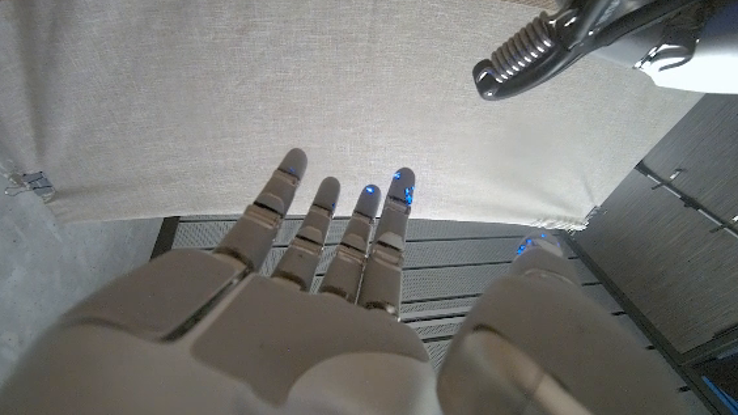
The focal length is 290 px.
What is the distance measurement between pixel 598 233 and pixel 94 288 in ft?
8.84

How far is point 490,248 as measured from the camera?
180.0 centimetres

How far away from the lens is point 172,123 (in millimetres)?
578

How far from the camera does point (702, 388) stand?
5.037 ft

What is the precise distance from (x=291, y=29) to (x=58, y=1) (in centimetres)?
34.0

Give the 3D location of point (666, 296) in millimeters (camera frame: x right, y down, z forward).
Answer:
(1684, 472, 1705)

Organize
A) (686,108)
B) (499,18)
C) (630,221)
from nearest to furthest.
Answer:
(499,18) < (686,108) < (630,221)

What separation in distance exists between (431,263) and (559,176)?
91.3cm

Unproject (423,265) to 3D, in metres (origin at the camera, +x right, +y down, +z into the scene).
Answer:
(0.303, 0.303, 1.645)

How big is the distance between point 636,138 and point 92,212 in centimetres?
137.2

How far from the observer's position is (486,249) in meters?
1.79

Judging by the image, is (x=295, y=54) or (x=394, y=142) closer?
(x=295, y=54)

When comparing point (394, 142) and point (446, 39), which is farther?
point (394, 142)

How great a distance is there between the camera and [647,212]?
178.9 centimetres

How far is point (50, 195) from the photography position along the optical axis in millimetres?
625

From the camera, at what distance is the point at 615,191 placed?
1935 millimetres

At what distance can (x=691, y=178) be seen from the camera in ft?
5.26

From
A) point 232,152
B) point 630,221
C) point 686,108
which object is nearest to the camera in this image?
point 232,152

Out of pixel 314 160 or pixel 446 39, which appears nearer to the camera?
pixel 446 39

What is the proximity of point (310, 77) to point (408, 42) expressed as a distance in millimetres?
193

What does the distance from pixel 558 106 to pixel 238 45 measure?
27.16 inches

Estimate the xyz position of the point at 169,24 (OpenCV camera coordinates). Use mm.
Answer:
(-327, -276, 483)

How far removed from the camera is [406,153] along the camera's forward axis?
715 mm
